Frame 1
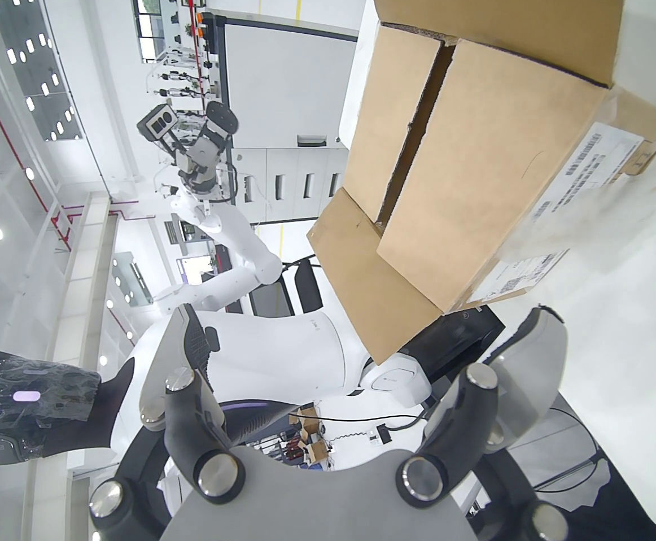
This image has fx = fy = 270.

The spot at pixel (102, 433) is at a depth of 17.8 inches.
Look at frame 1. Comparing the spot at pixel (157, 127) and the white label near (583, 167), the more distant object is the spot at pixel (157, 127).
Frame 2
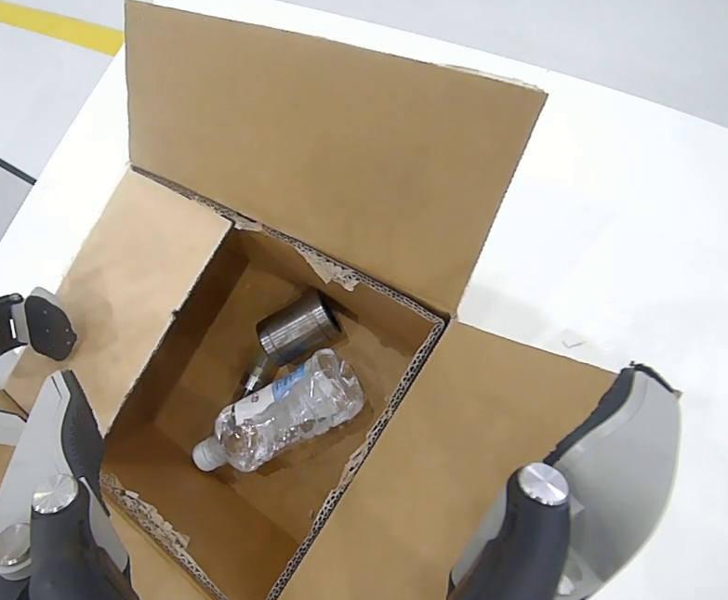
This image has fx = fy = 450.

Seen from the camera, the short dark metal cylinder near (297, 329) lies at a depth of 16.7 inches.
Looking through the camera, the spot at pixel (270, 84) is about 11.0 inches away.
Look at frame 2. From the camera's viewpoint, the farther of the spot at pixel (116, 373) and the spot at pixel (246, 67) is the spot at pixel (116, 373).
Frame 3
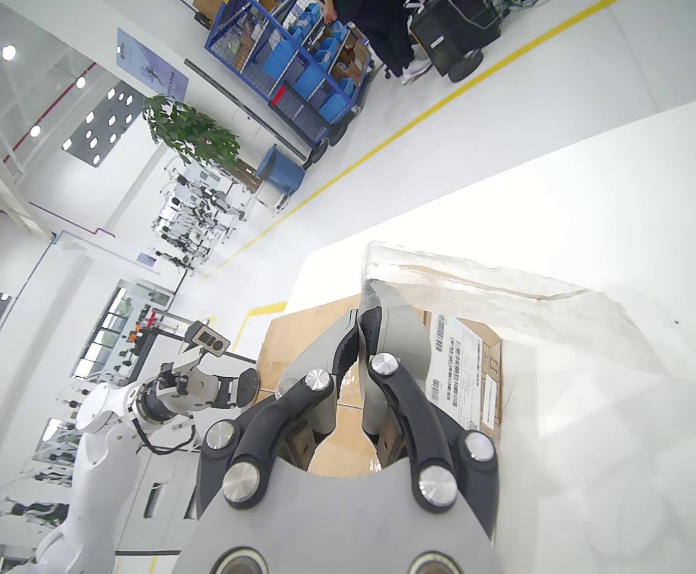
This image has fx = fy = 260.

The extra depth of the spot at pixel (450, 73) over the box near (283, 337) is 59.1 inches.
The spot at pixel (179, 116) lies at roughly 120.1 inches from the camera.
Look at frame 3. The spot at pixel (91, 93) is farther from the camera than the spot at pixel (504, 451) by 131.0 inches.
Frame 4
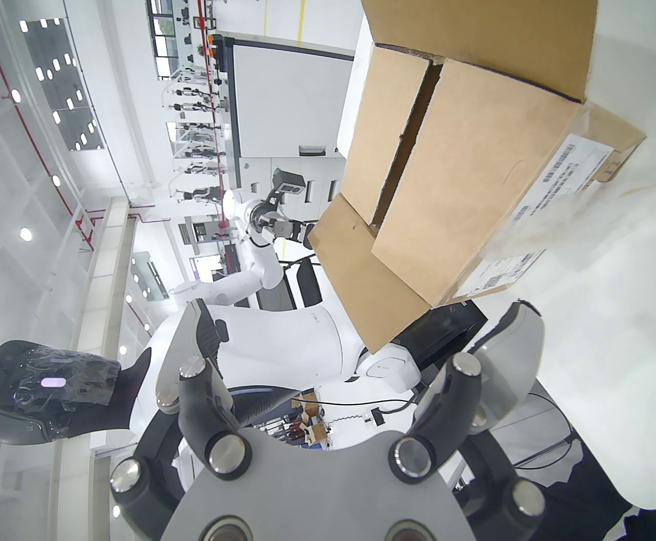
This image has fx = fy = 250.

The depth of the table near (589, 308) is 11.2 inches.
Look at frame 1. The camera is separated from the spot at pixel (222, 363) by 19.0 inches.
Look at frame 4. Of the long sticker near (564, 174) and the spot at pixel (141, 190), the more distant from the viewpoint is the spot at pixel (141, 190).
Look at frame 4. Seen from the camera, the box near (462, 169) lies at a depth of 9.5 inches.
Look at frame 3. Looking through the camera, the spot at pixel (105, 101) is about 150.6 inches away.
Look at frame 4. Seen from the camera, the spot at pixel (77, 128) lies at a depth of 161.2 inches.
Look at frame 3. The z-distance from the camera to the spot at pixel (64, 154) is 152.0 inches.
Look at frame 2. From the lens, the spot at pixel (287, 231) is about 12.5 inches away.
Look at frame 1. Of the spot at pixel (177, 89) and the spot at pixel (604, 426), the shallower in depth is the spot at pixel (604, 426).
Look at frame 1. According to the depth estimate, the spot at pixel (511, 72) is 7.9 inches from the camera.
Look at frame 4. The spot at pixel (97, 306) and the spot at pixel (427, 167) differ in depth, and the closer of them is the spot at pixel (427, 167).
